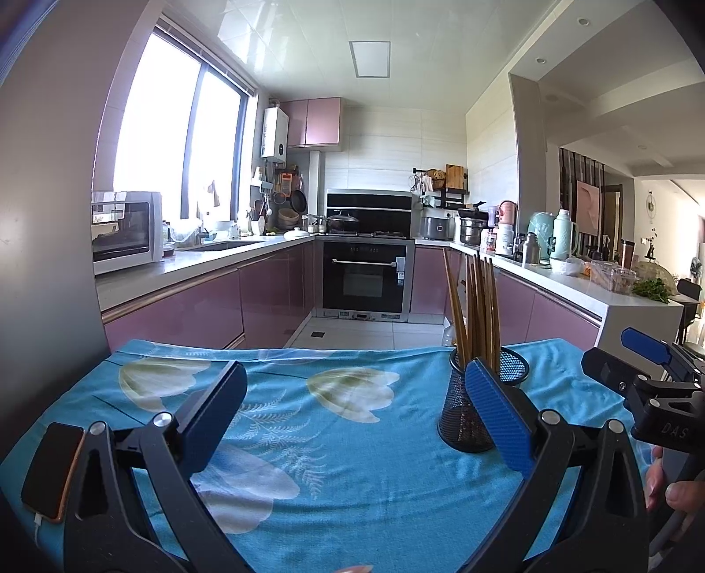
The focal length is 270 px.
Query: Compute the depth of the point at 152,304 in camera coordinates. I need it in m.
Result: 0.60 m
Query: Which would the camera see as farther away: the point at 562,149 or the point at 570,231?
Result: the point at 562,149
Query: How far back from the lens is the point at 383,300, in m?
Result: 2.55 m
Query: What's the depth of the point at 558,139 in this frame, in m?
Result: 2.37 m
